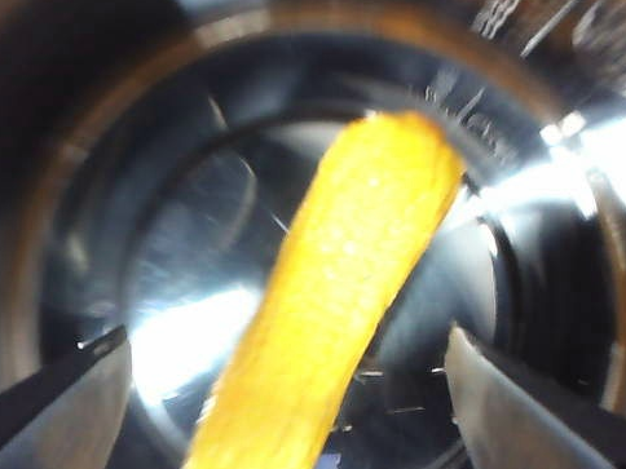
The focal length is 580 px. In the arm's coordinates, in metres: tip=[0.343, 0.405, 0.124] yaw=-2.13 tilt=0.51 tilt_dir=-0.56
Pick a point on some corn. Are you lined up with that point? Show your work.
Corn: at (320, 322)
Where the gripper would land: (290, 338)
Gap right in the image ≈ 0.007 m
Gap up in the image ≈ 0.004 m
Image right, in the arm's axes = (cos(yaw), sin(yaw)) = (cos(-2.13), sin(-2.13)) = (-0.531, -0.848)
Image up, in the arm's axes = (-sin(yaw), cos(yaw)) = (0.848, -0.531)
Move = gap right × image right + gap up × image up = 0.007 × (-0.531, -0.848) + 0.004 × (0.848, -0.531) = (0.000, -0.008) m
Target = tip + move = (0.343, 0.405) + (0.000, -0.008) = (0.343, 0.397) m
Distance to move = √(0.000² + (-0.008)²) = 0.008 m
Lined up (within 0.02 m)? 0.008 < 0.02, so yes
